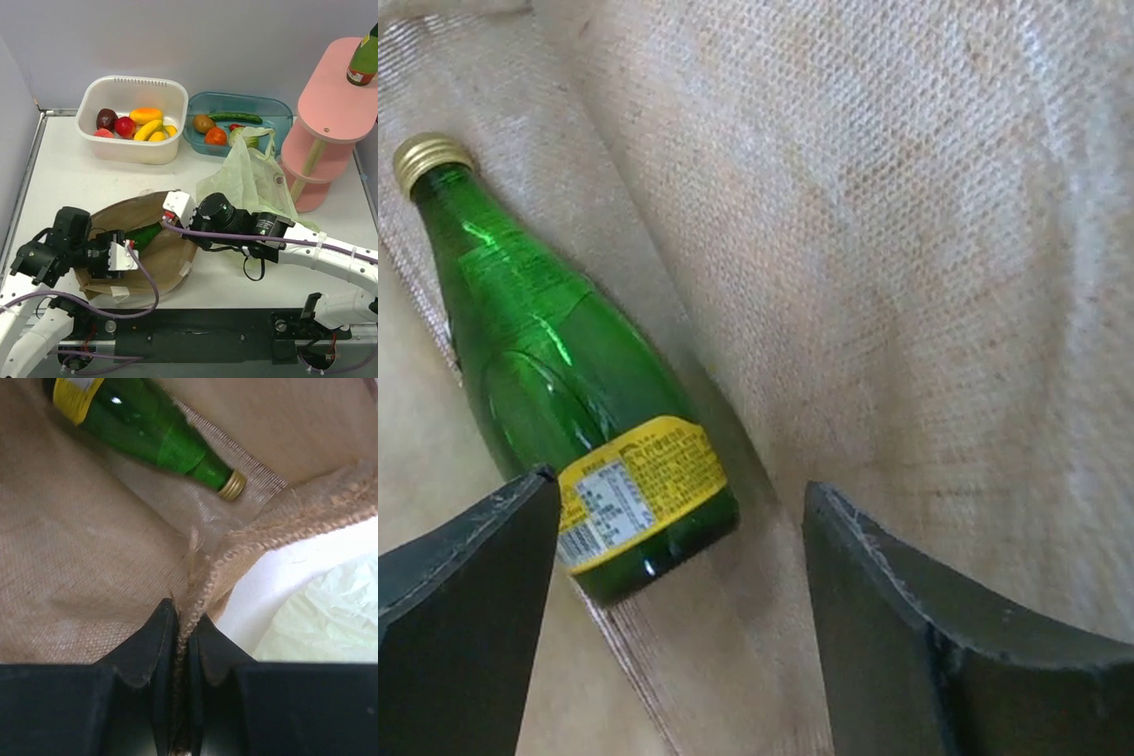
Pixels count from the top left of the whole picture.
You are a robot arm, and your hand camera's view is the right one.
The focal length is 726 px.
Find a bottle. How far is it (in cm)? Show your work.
Location: (556, 376)
Edges: (469, 402), (613, 306)
Size in pixels = sqrt((613 - 469)^2 + (402 - 306)^2) = 173 px
Actual size: about 6.1 cm
Depth = focal length * actual size / size in pixels = 726 * 6.1 / 173 = 25.6 cm
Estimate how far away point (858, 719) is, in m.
0.095
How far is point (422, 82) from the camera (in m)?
0.297
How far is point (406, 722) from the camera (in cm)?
7.7
